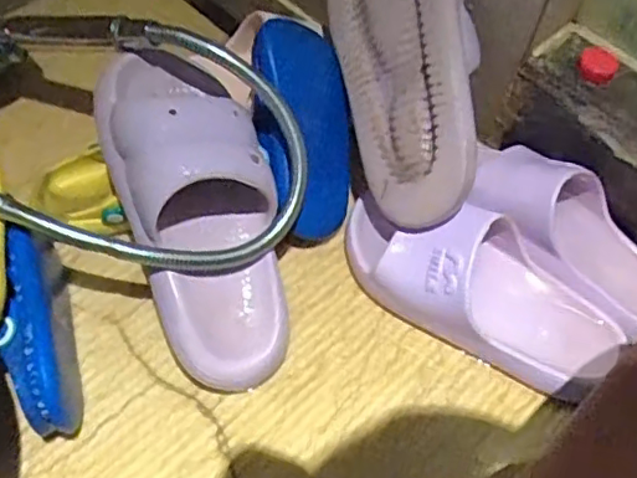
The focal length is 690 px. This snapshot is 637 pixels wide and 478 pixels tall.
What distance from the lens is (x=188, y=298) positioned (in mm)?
498

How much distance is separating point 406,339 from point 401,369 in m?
0.026

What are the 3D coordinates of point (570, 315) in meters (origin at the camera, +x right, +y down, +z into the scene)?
(0.196, 0.060, 0.538)

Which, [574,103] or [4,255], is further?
[574,103]

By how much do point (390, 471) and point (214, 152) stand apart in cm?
26.0

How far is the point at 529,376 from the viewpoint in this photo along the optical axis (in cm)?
52.1

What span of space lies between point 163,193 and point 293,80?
15.9 cm

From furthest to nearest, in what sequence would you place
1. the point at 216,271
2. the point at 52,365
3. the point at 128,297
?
the point at 128,297 > the point at 216,271 > the point at 52,365

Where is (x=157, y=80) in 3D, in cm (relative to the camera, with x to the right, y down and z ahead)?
(-12.6, -12.4, 54.6)

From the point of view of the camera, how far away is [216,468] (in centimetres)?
48.9

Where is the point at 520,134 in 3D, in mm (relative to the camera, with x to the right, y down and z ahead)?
(182, -94, 622)

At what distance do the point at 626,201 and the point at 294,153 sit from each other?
11.49 inches

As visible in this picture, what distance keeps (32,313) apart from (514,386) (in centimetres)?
35.5

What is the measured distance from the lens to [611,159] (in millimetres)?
577

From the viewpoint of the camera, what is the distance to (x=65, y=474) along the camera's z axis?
0.479m

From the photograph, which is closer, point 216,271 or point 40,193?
point 216,271

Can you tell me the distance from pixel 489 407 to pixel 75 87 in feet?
1.565

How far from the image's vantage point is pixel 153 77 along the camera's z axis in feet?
1.791

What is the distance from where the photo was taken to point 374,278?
54.7 cm

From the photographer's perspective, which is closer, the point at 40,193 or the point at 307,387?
the point at 307,387

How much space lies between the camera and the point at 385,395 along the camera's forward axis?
523 millimetres

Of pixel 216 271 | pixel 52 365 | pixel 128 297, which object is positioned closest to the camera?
pixel 52 365

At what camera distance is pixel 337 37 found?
0.586 m
